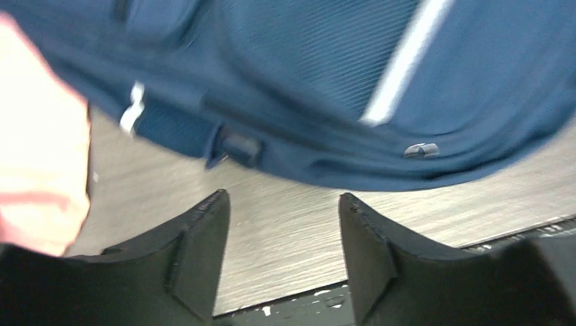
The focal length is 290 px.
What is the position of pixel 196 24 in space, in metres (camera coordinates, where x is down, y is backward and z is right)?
(-0.075, -0.156, -0.049)

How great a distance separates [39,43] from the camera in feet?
0.664

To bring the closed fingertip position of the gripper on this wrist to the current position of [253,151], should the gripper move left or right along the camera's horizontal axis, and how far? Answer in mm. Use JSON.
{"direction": "left", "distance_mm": 23}

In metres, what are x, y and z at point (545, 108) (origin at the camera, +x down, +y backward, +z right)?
(-0.033, -0.171, 0.152)

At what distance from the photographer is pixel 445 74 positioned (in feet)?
0.470

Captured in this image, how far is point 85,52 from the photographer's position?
0.619 feet

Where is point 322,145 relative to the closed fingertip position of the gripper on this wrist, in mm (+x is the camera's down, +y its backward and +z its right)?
(-30, -30, 24)

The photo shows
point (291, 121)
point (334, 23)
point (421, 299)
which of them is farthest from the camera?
point (291, 121)

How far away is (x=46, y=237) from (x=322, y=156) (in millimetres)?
286

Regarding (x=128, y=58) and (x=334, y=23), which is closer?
(x=334, y=23)

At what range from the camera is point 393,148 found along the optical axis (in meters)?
0.168

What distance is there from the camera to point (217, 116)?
189mm

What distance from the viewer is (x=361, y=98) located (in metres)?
0.147

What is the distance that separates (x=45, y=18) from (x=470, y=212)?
0.374m

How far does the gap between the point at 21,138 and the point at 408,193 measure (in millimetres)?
383

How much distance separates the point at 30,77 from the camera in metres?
0.284

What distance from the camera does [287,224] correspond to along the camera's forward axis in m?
0.290

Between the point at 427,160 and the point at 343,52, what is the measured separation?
0.278 ft

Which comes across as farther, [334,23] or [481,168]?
[481,168]

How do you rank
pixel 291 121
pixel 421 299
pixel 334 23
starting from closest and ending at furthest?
pixel 421 299 → pixel 334 23 → pixel 291 121

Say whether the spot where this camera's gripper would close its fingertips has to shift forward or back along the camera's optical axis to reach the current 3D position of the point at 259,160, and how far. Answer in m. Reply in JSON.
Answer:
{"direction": "forward", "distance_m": 0.070}

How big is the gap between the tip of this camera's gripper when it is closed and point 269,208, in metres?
0.144

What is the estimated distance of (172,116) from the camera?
0.230 m

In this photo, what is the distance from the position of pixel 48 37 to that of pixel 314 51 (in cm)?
18.1

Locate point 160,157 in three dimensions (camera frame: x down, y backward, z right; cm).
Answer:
(-0.8, -29.1, -12.7)

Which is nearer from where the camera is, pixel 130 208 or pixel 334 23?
pixel 334 23

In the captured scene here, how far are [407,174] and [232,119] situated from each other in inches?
4.60
